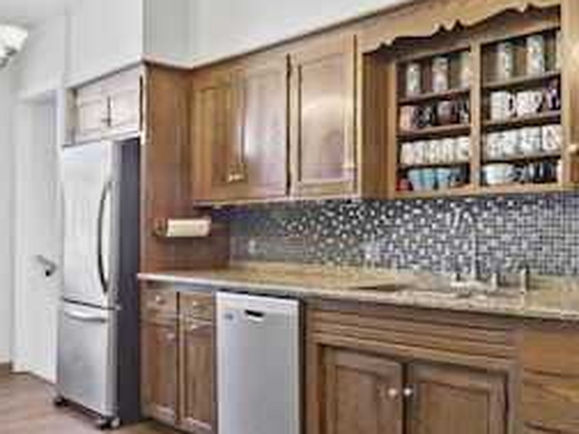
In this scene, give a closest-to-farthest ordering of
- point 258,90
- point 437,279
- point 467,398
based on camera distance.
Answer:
point 467,398 → point 437,279 → point 258,90

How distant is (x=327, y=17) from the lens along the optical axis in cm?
364

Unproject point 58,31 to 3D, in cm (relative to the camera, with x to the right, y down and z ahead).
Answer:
(-167, -136, 535)

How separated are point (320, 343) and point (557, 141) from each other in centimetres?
130

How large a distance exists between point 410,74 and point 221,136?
4.38 ft

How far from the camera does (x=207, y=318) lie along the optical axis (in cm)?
379

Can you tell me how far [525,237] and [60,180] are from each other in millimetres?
3180

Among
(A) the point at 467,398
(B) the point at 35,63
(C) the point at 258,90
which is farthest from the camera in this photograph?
(B) the point at 35,63

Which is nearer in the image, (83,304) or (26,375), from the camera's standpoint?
(83,304)

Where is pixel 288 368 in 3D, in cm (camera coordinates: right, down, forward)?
(0, 68, 325)

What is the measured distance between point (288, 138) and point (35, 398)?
273 cm

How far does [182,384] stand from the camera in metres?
3.97

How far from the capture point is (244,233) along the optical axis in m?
4.62

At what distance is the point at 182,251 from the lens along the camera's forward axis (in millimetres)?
4529

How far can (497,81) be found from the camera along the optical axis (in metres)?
3.03

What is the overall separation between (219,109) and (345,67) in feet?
3.60

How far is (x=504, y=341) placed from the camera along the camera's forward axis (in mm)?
2456

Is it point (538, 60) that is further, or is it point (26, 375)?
point (26, 375)

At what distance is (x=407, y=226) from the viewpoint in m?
3.59

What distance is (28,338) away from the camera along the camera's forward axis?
19.3 feet

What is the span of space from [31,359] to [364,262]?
3.34 meters

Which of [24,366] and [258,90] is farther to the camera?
[24,366]

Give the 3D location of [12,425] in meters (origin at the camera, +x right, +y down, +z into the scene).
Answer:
(-1.63, 1.24, 4.38)
